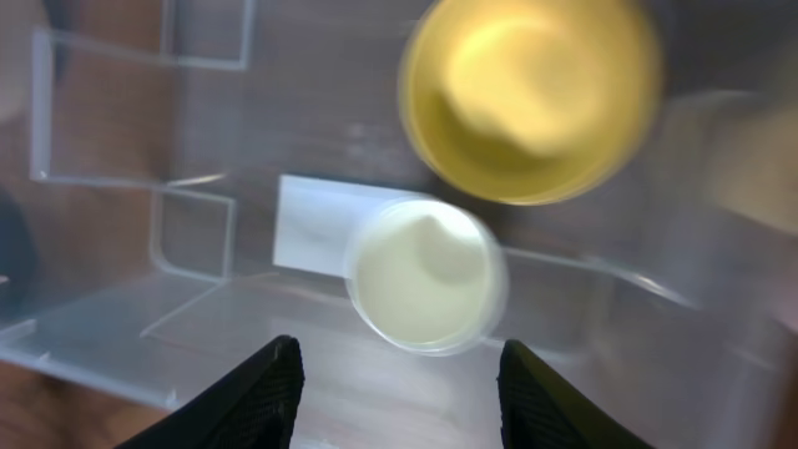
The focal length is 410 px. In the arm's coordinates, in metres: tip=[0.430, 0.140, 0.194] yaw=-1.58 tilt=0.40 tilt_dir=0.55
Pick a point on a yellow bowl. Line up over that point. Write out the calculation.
Yellow bowl: at (478, 160)
Spot straight below the gripper: (457, 248)
Error right in the picture ~ 0.013 m
Error up in the picture ~ 0.060 m
Picture right, in the arm's axes = (cos(yaw), sin(yaw)) = (cos(-1.58), sin(-1.58)) = (-0.009, -1.000)
Picture up, in the arm's axes = (-sin(yaw), cos(yaw)) = (1.000, -0.009)
Move = error right * picture right + error up * picture up = 0.013 * (-0.009, -1.000) + 0.060 * (1.000, -0.009) = (0.060, -0.014) m
New position = tip + move = (0.430, 0.140) + (0.060, -0.014) = (0.490, 0.126) m
Length of the move = sqrt(0.060**2 + (-0.014)**2) = 0.062 m
Already lined up (within 0.02 m)? 0.062 >= 0.02, so no
